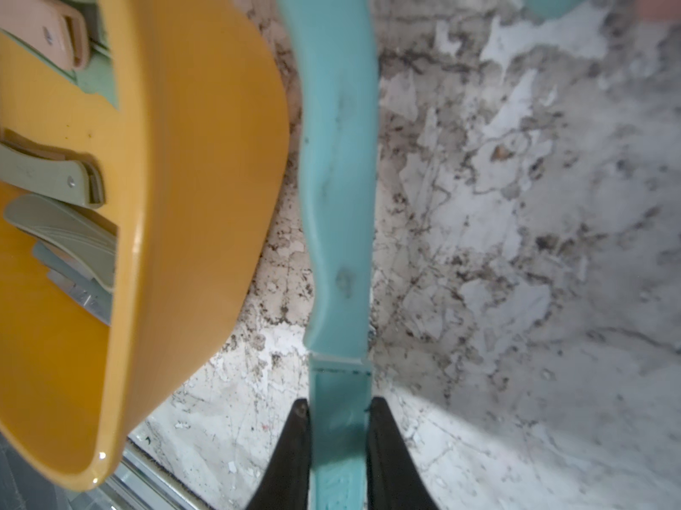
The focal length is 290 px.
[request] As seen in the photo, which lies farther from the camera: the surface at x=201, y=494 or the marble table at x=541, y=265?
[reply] the surface at x=201, y=494
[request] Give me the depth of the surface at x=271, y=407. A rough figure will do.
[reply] 0.14 meters
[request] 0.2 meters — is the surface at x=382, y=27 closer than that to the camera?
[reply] yes
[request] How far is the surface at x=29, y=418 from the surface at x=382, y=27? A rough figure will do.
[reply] 0.17 meters
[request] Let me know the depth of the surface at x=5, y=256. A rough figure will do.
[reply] 0.14 meters
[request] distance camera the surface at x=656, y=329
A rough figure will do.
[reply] 0.08 meters
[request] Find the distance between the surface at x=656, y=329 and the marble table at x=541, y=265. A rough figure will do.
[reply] 0.03 meters
